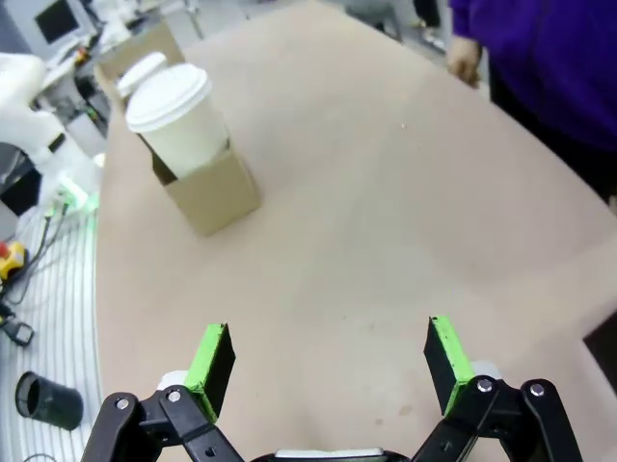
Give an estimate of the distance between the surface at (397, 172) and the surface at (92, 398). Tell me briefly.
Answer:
Approximately 582 mm.
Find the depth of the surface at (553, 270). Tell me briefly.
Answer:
277 mm, roughly.
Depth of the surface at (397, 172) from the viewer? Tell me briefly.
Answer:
I'd say 391 mm.
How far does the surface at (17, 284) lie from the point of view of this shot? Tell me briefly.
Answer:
I'd say 673 mm.
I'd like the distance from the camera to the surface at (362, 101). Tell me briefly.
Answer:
Close to 486 mm.
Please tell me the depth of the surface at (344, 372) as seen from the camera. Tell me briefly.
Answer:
About 280 mm.
